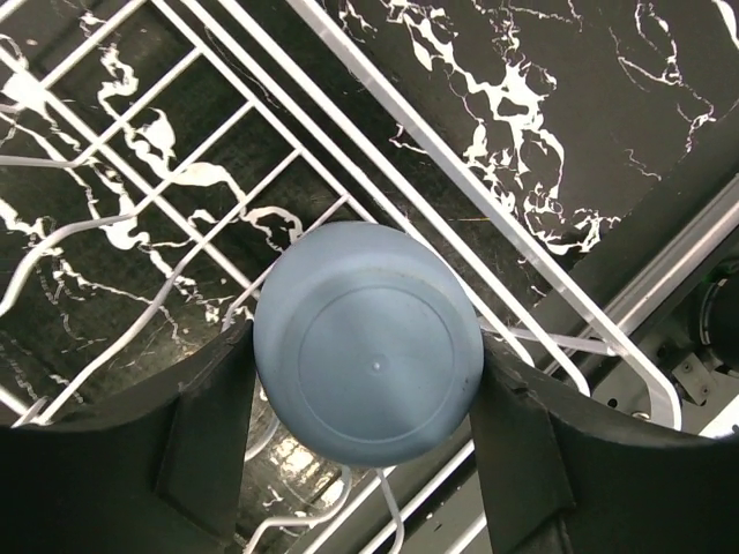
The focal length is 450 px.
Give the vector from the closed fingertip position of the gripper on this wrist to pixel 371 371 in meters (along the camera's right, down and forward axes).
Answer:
(0.002, 0.002, -0.042)

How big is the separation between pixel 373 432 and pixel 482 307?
137 mm

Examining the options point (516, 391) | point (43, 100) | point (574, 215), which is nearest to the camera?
point (516, 391)

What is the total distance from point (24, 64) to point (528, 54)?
248 millimetres

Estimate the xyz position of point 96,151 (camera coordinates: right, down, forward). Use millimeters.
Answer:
(-132, -62, 214)

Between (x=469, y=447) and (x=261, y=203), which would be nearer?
(x=261, y=203)

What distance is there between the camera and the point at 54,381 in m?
0.219

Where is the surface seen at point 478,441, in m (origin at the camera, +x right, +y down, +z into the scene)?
(0.032, 0.047, 0.132)

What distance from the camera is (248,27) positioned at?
0.708 ft

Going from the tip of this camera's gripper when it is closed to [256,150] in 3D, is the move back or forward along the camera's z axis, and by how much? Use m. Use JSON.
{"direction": "forward", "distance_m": 0.074}

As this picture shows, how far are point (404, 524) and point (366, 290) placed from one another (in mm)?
196

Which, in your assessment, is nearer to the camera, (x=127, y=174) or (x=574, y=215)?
(x=127, y=174)

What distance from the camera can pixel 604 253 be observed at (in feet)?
0.837

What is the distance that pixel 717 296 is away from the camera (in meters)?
0.248

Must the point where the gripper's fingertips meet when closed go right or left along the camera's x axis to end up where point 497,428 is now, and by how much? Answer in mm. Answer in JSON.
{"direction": "right", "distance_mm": 34}

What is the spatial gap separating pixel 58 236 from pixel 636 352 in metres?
0.247

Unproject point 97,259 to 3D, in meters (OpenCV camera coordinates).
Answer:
(-0.133, -0.011, 0.218)

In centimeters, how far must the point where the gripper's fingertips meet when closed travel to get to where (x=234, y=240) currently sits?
10.9

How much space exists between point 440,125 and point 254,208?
4.16 inches

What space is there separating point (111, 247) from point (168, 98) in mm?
77

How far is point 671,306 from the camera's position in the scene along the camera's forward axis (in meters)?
0.255

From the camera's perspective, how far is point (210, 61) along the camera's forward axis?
0.217 meters

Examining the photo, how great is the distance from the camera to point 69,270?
0.216 m

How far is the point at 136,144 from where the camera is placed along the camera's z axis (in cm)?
21.6

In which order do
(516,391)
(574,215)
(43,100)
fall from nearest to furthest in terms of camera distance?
1. (516,391)
2. (43,100)
3. (574,215)

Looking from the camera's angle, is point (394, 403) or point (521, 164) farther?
point (521, 164)

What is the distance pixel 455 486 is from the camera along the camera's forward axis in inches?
9.89
